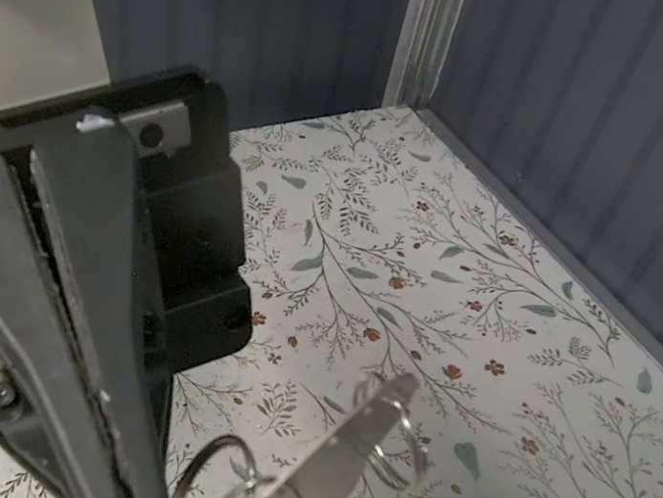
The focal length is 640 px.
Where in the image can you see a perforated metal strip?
[330, 480]

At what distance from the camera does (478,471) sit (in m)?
0.53

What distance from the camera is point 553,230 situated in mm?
803

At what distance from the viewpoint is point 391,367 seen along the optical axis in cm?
58.7

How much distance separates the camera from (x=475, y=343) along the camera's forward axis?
630mm

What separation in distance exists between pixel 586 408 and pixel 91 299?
1.858 feet

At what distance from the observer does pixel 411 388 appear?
0.55m

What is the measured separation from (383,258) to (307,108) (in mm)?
297

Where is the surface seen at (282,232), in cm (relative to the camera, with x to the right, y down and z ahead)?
(-5.8, -1.5, 69.2)

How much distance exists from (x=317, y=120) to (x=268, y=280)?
0.29 meters

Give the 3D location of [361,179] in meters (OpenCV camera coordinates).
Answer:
(0.025, -0.073, 0.784)

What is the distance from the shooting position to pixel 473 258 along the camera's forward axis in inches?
28.24

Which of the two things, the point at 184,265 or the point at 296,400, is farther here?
the point at 296,400

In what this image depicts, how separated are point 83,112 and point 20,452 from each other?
0.07m

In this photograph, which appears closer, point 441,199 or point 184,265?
point 184,265

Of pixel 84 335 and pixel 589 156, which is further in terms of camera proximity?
pixel 589 156

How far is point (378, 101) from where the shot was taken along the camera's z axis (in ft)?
3.12

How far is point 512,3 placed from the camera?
2.647ft
